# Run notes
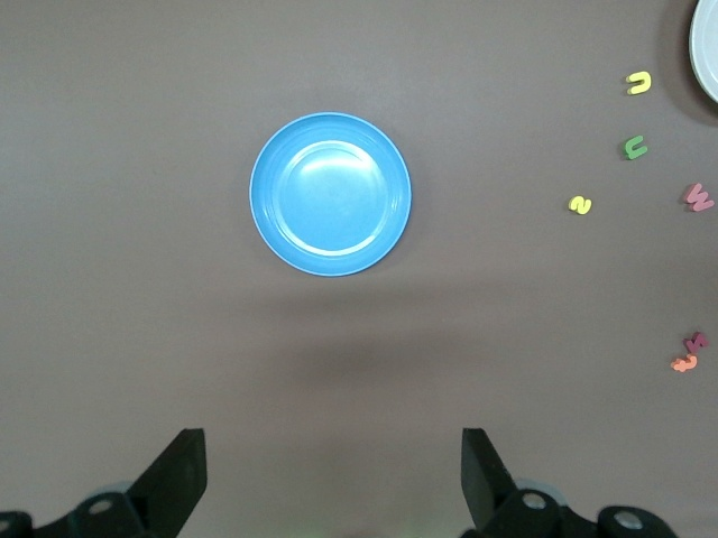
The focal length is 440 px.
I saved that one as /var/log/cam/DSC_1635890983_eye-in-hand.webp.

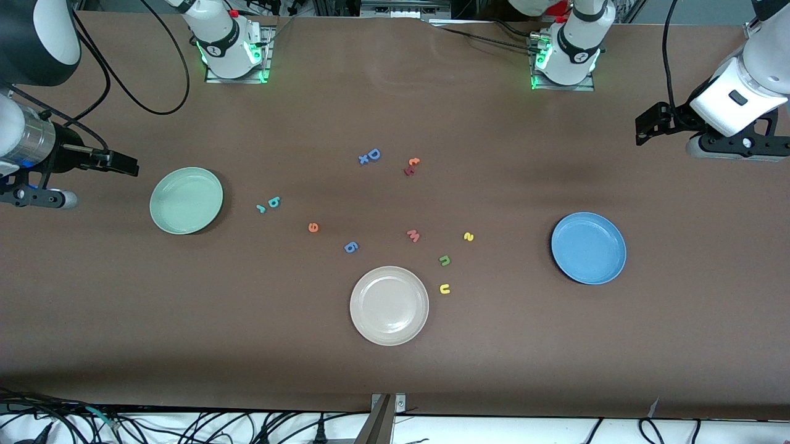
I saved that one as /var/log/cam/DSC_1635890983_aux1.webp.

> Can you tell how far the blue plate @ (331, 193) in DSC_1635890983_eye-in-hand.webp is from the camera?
~0.55 metres.
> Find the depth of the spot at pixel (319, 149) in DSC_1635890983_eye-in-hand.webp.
~0.54 metres.
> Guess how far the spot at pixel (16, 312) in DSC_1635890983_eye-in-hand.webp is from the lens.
~0.59 metres.
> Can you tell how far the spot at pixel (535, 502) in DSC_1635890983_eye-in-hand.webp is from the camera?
~0.10 metres.
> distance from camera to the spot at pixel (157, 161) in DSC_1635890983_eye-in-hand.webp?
~0.55 metres.
